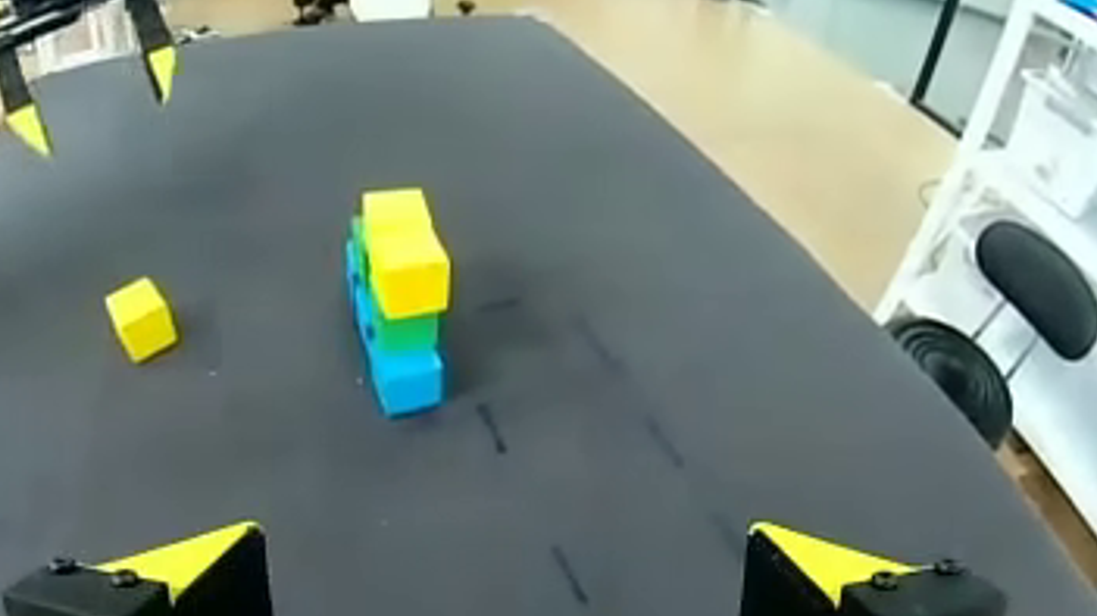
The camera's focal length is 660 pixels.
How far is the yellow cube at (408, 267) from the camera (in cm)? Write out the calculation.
True size ≈ 4.2 cm
Edges: (405, 228), (414, 318)
Apparent size = √((414 − 405)² + (318 − 228)²) = 90 px
Distance = focal length × true size ÷ apparent size = 660 × 4.2 ÷ 90 = 30.8 cm
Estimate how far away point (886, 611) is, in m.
0.066
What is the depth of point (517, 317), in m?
0.400
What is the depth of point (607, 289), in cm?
43.0
